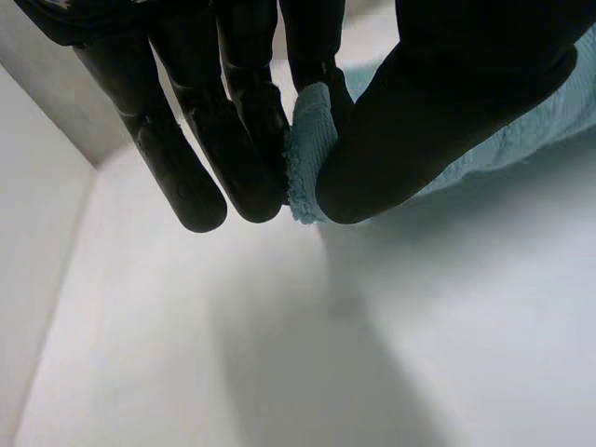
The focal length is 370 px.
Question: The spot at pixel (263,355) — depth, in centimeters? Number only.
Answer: 26.9

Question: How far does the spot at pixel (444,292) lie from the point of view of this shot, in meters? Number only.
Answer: 0.250

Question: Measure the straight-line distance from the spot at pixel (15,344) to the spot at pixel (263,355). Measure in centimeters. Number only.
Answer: 23.8

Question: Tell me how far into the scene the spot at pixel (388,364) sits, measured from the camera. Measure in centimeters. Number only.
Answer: 23.2

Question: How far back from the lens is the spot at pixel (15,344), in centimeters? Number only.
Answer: 32.8

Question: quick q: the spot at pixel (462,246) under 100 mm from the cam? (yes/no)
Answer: no

